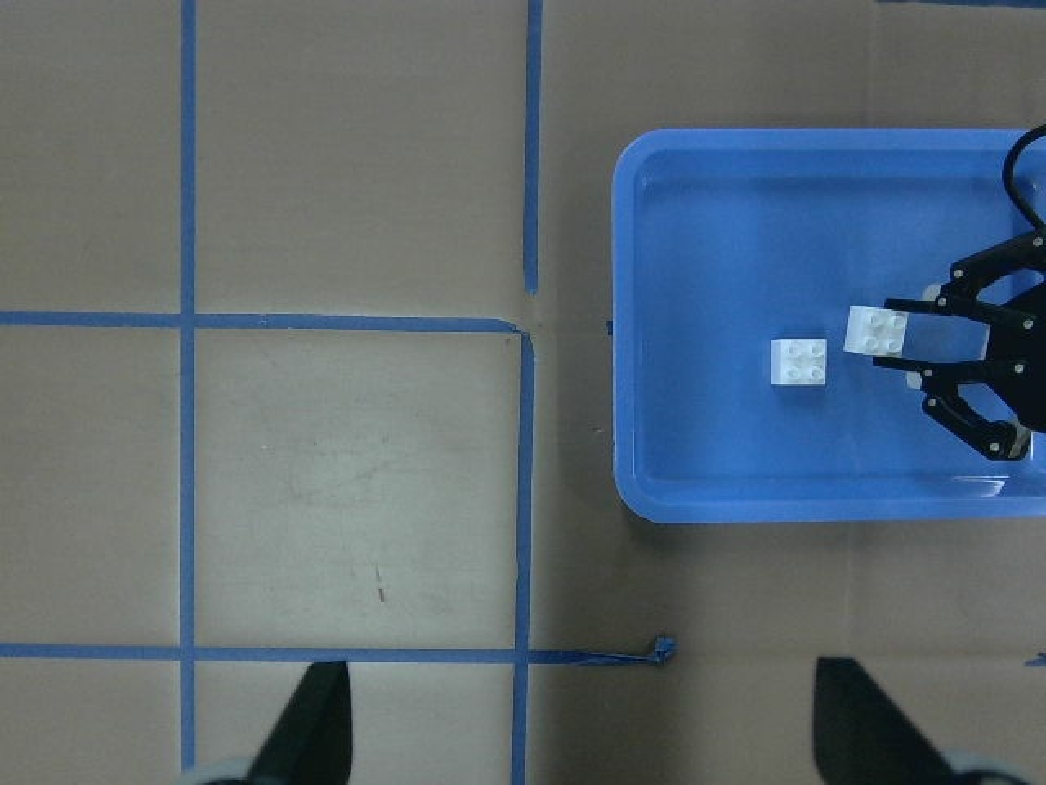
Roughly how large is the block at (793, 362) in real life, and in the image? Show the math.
True size ≈ 3.7 cm
Edges: (772, 362), (826, 362)
Apparent size = 826 − 772 = 54 px
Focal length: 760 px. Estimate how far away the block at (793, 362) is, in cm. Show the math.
Depth = focal length × true size / apparent size = 760 × 3.7 / 54 = 52.1 cm
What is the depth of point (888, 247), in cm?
54.1
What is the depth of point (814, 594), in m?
0.551
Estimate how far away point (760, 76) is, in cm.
53.5
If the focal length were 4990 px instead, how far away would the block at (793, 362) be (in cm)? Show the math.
Depth = focal length × true size / apparent size = 4990 × 3.7 / 54 = 341.9 cm
